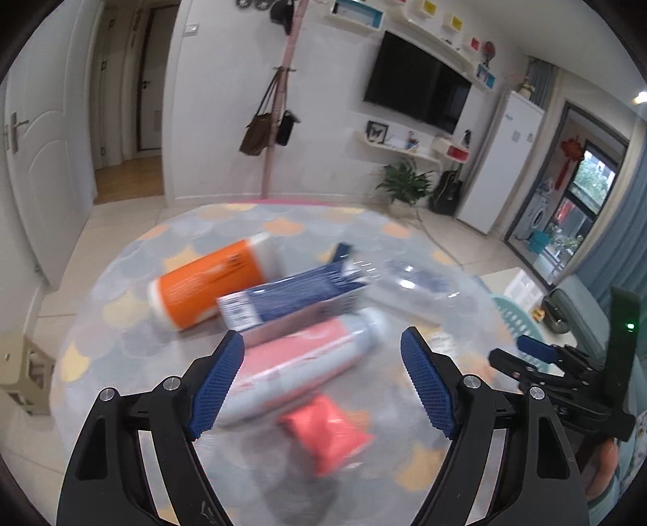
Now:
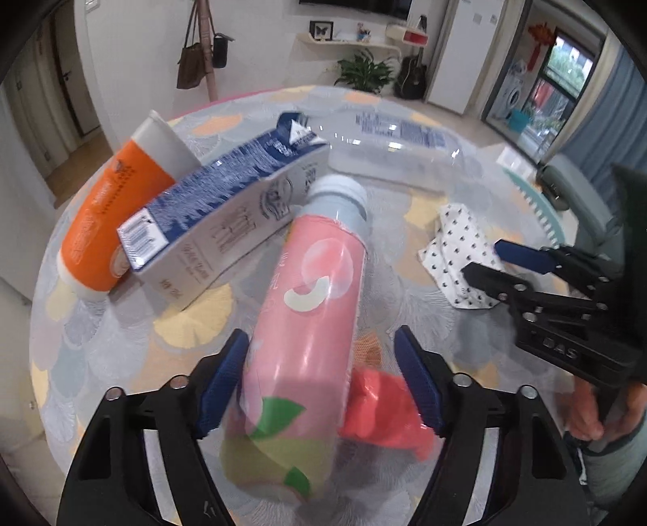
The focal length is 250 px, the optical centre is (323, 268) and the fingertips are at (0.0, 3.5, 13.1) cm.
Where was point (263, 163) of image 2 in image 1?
[323, 288]
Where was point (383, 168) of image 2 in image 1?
[401, 301]
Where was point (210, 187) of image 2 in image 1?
[289, 296]
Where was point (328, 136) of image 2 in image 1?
[367, 273]
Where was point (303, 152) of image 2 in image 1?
[350, 288]
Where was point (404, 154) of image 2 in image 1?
[418, 293]
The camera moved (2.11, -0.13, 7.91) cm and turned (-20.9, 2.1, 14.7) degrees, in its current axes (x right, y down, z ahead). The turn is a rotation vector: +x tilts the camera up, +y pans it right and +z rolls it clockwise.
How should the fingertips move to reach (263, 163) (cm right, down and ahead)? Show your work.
Same point in image 1: (323, 288)
Lens distortion: too large to triangulate
Depth by eye ≈ 12.5 cm
Right of the camera ≈ -3.3 cm
Down from the camera ≈ -5.7 cm
From the fingertips = (right, down, depth) - fingertips = (-3.3, -5.7, 12.5) - (0.0, 3.5, 13.1) = (-3.3, -9.2, -0.6) cm
Is that point where the fingertips would close? no
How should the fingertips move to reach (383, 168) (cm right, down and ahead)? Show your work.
Same point in image 1: (401, 301)
Lens distortion: too large to triangulate
Depth by eye ≈ 18.7 cm
Right of the camera ≈ 4.8 cm
Down from the camera ≈ -8.1 cm
From the fingertips = (right, down, depth) - fingertips = (4.8, -8.1, 18.7) - (0.0, 3.5, 13.1) = (4.8, -11.6, 5.6) cm
Is that point where the fingertips would close? no
